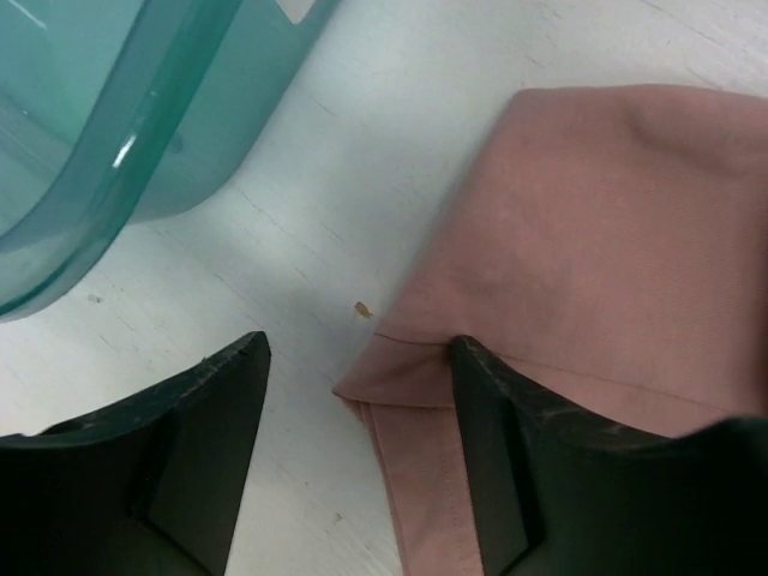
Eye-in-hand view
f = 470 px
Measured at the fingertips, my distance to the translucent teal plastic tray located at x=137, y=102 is 91 mm.
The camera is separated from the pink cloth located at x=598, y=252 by 142 mm.
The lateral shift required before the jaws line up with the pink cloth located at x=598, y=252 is 73 mm to the right.
